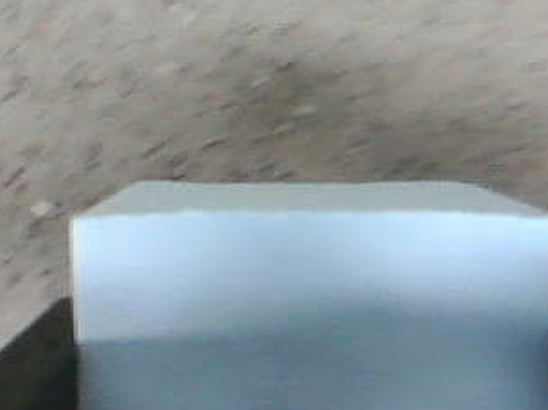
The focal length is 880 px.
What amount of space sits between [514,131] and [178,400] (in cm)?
14.8

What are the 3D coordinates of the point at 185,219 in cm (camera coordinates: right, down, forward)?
(-1.0, 0.2, 10.1)

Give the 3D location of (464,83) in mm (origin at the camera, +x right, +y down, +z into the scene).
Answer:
(49, -32, 224)

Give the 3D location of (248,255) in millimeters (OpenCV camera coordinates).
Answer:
(-3, 6, 101)

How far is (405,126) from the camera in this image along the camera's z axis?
0.224 meters

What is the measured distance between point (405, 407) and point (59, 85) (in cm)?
14.3

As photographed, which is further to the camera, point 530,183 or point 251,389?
point 530,183

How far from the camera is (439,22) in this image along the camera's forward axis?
223mm

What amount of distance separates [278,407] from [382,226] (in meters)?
0.024

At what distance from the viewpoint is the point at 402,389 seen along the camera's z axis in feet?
0.340

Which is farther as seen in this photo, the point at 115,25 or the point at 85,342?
the point at 115,25

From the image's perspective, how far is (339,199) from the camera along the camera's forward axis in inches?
4.41

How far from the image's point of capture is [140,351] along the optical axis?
10.3 cm

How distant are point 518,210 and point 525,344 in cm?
1.7

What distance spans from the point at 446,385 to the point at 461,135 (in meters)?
0.130

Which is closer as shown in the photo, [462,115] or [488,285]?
[488,285]

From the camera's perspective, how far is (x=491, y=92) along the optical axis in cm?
22.5

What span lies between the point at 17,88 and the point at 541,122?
0.133 meters

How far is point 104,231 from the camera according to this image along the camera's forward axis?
0.331 feet

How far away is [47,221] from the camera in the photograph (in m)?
0.218

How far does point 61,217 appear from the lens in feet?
0.717
